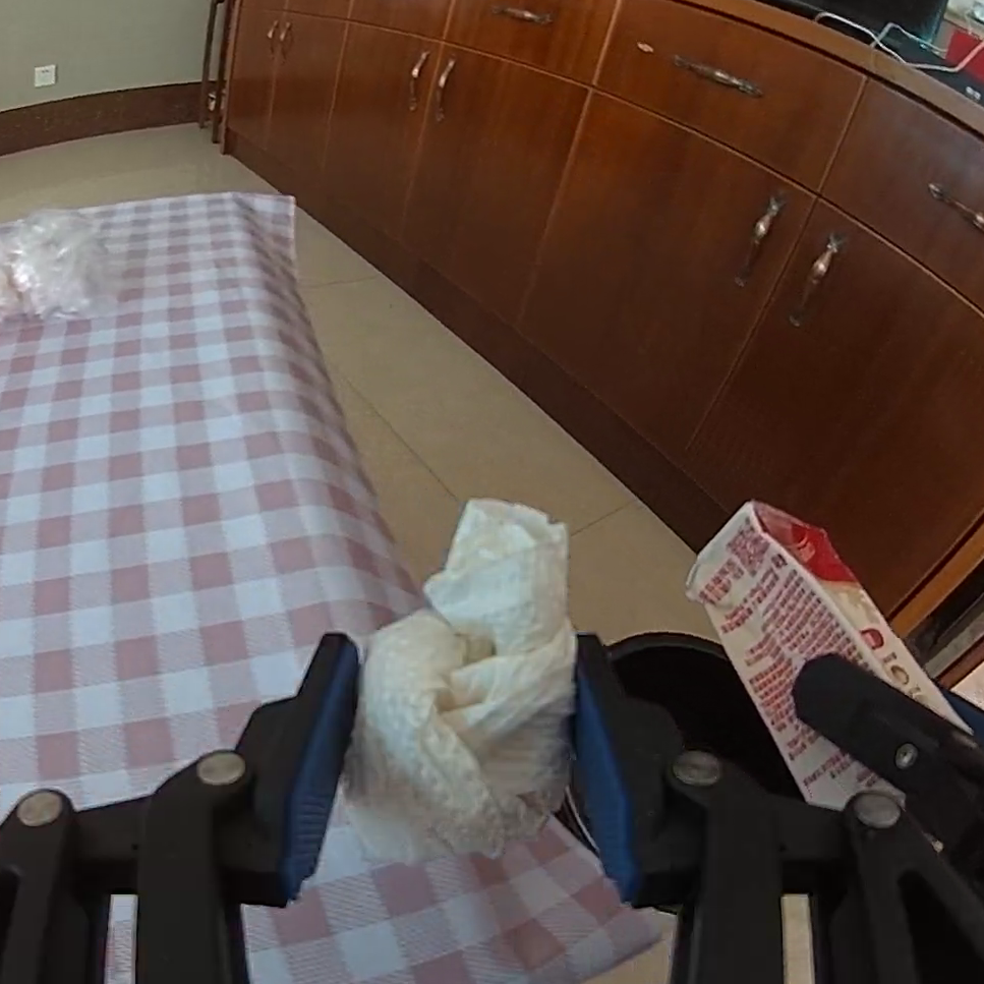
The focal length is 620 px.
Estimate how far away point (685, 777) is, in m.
0.073
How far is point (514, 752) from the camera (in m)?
0.096
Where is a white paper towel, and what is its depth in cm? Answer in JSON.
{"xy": [459, 752], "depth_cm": 9.1}
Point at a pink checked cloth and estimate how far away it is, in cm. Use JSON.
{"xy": [97, 540], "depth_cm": 19.9}
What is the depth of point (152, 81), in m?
1.918
